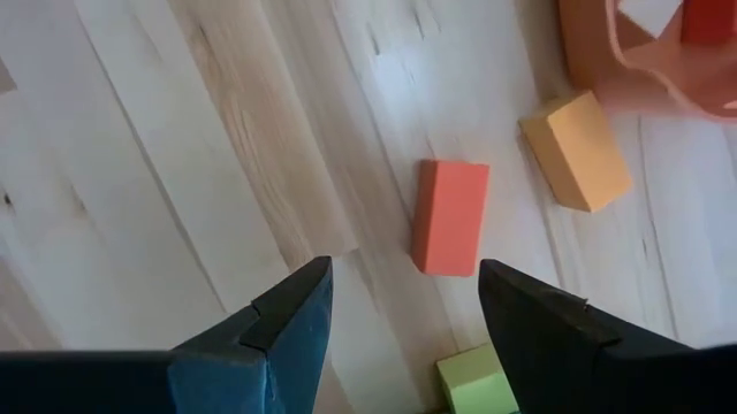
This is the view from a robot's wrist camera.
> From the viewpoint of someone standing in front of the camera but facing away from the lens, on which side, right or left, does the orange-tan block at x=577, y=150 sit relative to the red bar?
right
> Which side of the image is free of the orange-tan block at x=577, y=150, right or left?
left
